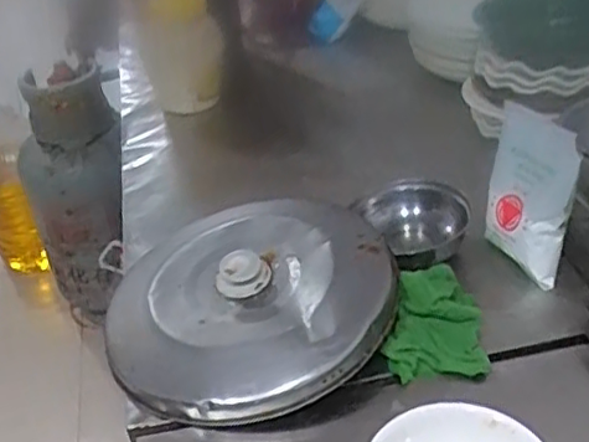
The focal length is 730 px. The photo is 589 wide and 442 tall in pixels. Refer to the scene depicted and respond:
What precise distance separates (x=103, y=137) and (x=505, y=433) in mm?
1561

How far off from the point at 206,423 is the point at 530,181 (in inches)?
17.64

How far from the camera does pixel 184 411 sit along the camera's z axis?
70.0 centimetres

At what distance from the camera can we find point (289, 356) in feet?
2.339

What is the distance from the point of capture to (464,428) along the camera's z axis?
0.620 metres

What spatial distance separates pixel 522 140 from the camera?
2.765 ft

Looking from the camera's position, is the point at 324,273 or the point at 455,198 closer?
the point at 324,273

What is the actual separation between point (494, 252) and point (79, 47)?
88.63 inches

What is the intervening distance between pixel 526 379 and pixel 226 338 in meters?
0.303

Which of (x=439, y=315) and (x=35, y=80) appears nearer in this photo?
(x=439, y=315)

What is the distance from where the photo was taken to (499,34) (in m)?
1.444

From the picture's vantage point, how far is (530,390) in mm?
713

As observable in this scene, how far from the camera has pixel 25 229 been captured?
100.05 inches

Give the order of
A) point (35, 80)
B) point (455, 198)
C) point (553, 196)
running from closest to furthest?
1. point (553, 196)
2. point (455, 198)
3. point (35, 80)

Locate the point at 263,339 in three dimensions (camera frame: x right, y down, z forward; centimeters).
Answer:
(-3.2, 12.1, 74.4)

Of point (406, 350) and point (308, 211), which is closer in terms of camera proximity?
point (406, 350)

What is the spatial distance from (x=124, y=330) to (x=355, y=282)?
0.256 metres

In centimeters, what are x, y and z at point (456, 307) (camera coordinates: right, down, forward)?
(17.2, 9.1, 77.6)

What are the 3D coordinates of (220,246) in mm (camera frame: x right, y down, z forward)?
(-89, 30, 872)

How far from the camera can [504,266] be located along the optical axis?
35.24 inches

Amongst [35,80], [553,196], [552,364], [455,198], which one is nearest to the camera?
[552,364]

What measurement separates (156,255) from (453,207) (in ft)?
1.216

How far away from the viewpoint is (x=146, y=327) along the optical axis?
78.6 cm
